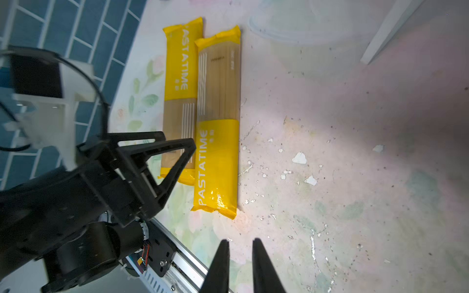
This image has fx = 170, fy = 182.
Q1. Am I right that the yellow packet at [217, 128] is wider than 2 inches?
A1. yes

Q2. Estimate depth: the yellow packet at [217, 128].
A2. The yellow packet at [217, 128] sits about 29.2 centimeters away.

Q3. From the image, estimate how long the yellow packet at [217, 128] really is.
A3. About 29.7 centimeters, I think.

